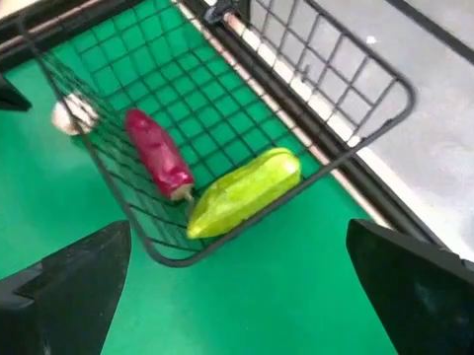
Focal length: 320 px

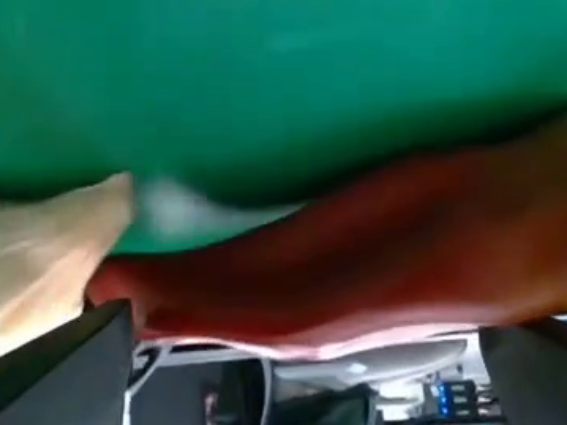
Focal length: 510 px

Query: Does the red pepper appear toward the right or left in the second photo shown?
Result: right
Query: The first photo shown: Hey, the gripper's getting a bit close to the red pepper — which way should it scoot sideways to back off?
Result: right
